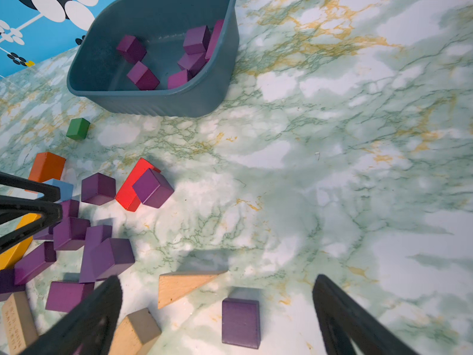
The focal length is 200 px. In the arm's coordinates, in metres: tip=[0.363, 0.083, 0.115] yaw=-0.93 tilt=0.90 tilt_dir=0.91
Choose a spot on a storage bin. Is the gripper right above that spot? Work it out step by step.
Storage bin: pixel (178, 103)
Spot straight below the gripper: (248, 274)
Gap right in the picture ≈ -0.060 m
Gap up in the picture ≈ 0.165 m
Picture right, in the arm's axes = (cos(yaw), sin(yaw)) = (cos(-0.93), sin(-0.93)) = (0.598, -0.802)
Picture up, in the arm's axes = (-sin(yaw), cos(yaw)) = (0.802, 0.598)
Move = gap right × picture right + gap up × picture up = -0.060 × (0.598, -0.802) + 0.165 × (0.802, 0.598) = (0.096, 0.147) m
Goal = tip + move = (0.363, 0.083) + (0.096, 0.147) = (0.459, 0.230) m
Length of the move = √(0.096² + 0.147²) = 0.176 m
Lined up (within 0.02 m)? 0.176 ≥ 0.02, so no
